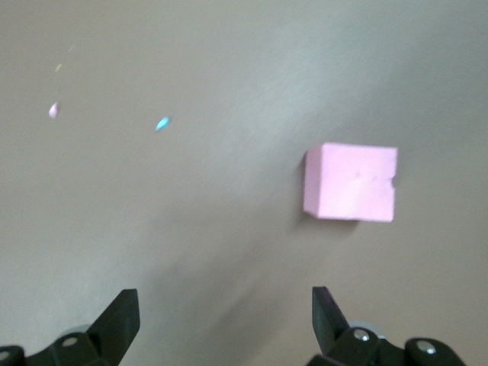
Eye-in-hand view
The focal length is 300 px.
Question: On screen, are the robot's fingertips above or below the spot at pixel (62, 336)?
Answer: The robot's fingertips appear above the spot at pixel (62, 336) in the photo.

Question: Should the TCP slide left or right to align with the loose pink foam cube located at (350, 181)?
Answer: The answer is right.

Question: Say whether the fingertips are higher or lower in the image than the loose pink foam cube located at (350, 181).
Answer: The fingertips are lower in the image.

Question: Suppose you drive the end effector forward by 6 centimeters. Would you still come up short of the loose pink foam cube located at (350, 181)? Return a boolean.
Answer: True

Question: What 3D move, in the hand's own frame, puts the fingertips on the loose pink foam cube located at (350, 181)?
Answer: Move the gripper 9.7 centimeters right, 5.2 centimeters up and 8.3 centimeters forward.

